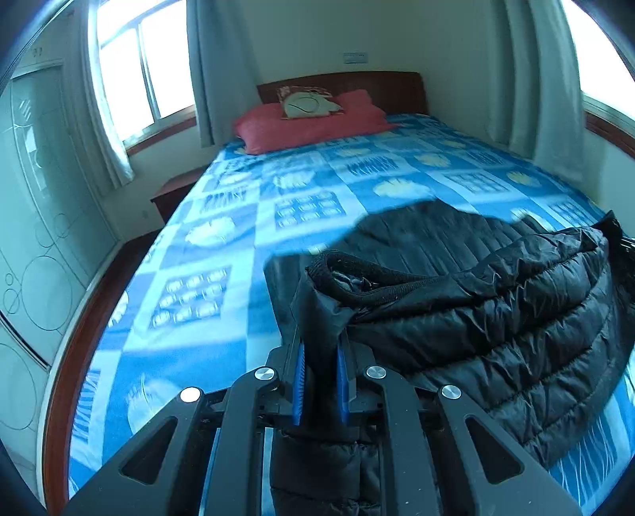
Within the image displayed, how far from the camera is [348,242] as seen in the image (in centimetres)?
40.3

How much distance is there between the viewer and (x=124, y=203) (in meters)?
1.51

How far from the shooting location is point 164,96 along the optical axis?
1216mm

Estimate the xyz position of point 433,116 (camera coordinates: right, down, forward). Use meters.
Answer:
(0.794, -1.062, 1.343)

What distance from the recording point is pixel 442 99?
1.16 meters

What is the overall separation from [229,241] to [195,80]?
1.36 meters

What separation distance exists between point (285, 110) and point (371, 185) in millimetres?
841

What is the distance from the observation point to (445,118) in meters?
1.22

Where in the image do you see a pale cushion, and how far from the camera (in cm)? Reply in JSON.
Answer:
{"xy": [307, 105], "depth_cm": 109.0}

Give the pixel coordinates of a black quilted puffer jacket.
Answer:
(495, 301)

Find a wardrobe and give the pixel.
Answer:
(35,222)

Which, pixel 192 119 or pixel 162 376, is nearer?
pixel 162 376

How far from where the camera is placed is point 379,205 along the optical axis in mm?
523

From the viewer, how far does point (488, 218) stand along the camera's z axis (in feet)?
1.34

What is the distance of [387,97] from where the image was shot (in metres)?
1.33

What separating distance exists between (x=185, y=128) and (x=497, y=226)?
185.7 centimetres

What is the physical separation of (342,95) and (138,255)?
2.00 meters

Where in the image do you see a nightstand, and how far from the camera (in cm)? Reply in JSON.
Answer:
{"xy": [174, 193], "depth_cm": 128.8}

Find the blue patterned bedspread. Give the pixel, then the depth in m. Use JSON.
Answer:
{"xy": [222, 206], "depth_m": 0.663}

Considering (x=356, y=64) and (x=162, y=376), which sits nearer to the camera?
(x=162, y=376)

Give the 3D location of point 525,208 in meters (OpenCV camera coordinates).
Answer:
(0.524, -0.147, 0.446)

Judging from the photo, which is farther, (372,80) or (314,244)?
(372,80)
